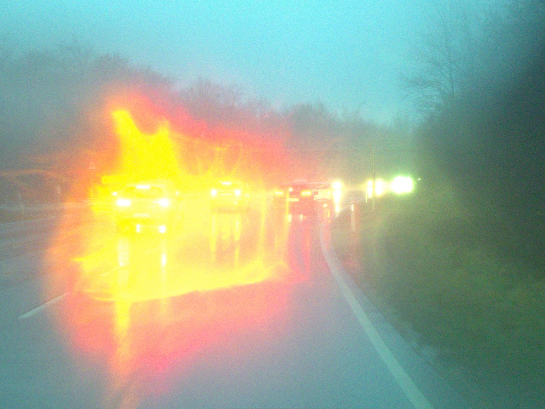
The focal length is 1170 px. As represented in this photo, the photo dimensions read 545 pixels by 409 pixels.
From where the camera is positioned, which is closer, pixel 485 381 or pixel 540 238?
pixel 485 381

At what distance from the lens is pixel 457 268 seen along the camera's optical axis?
21508 millimetres

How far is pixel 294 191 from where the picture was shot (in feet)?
155

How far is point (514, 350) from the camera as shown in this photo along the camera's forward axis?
37.5 feet

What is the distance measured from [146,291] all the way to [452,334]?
2325 cm

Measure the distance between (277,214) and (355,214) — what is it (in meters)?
12.5

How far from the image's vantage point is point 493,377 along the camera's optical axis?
33.0 ft

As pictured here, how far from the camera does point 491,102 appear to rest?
1331 inches

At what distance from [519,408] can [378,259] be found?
16.8 m

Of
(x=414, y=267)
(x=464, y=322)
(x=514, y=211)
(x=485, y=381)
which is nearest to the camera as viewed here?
(x=485, y=381)

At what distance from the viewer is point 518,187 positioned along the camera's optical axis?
3221 cm

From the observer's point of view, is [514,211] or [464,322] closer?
[464,322]

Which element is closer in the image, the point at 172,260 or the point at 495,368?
the point at 495,368

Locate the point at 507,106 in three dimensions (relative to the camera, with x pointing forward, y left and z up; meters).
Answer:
(33.71, -6.80, 2.82)

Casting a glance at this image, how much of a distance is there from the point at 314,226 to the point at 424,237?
1393 cm

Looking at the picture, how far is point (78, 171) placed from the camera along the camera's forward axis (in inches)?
2942

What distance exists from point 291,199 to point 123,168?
29.9 metres

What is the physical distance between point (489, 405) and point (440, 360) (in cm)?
232

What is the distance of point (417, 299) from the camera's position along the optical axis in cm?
1657

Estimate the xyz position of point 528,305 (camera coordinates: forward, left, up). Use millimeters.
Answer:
(14900, -3273, -1286)

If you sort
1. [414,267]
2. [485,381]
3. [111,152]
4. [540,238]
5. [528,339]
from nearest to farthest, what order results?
[485,381], [528,339], [414,267], [540,238], [111,152]

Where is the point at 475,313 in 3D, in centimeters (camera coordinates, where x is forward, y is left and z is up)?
(1458, -253, -135)

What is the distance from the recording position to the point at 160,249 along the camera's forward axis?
35225mm
